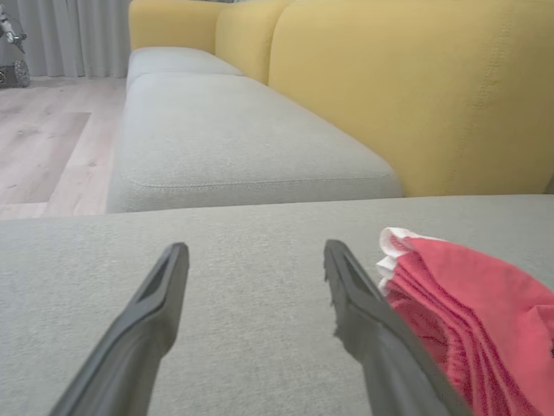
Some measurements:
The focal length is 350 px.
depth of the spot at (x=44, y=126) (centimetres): 178.4
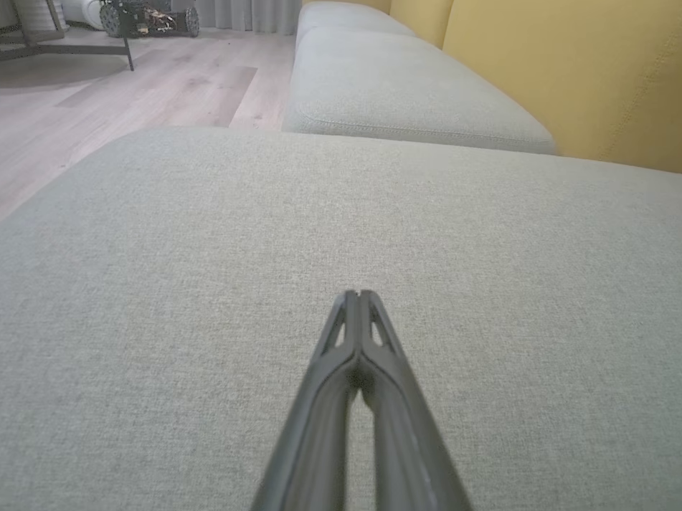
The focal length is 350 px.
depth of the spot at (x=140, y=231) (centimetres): 28.5
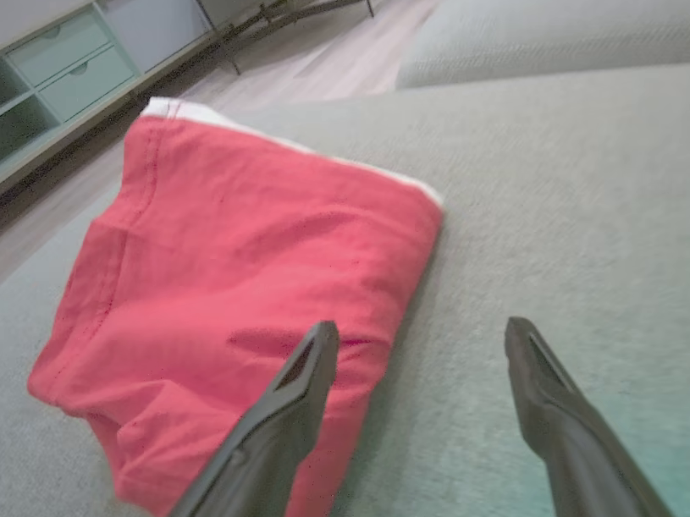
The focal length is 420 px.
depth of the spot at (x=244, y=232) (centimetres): 17.6
